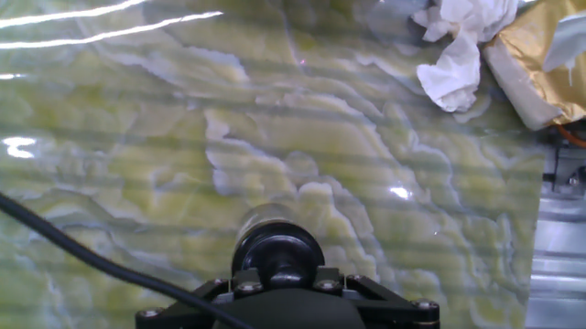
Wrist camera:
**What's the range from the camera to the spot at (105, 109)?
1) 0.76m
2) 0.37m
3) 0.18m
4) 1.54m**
2) 0.37m

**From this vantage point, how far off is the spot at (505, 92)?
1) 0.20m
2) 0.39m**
2) 0.39m

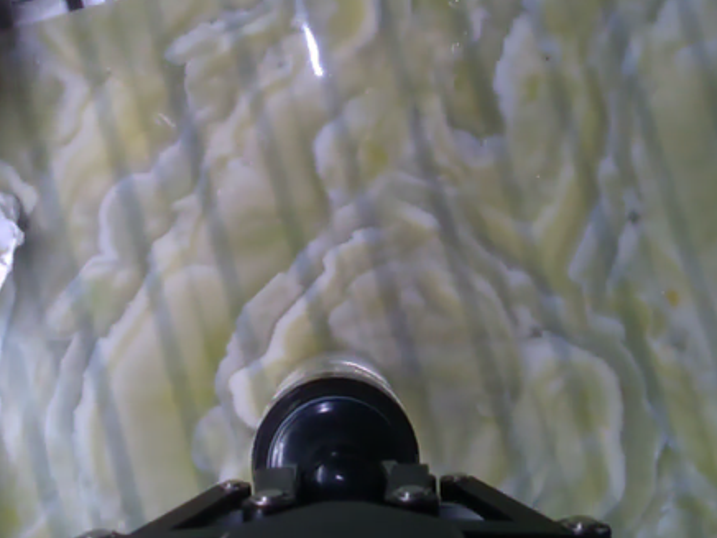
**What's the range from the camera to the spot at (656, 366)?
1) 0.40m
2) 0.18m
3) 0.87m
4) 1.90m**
1) 0.40m

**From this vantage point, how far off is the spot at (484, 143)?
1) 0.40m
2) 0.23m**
1) 0.40m

